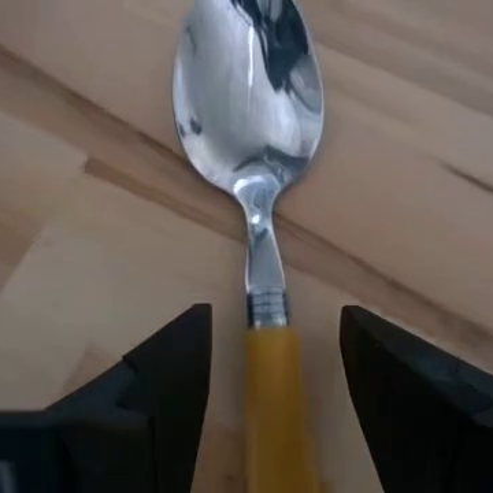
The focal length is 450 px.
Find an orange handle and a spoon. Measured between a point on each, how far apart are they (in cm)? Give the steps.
Orange handle: at (282, 473), depth ≈ 10.5 cm
Spoon: at (248, 93), depth ≈ 12.4 cm
Difference across the image ≈ 9.7 cm
Depth difference = 12.4 − 10.5 = 1.9 cm
Total distance = √(difference across the image² + depth difference²) = √(9.7² + 1.9²) = 9.9 cm
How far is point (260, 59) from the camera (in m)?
0.125
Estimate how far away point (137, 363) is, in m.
0.072
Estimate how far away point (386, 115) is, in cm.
13.3
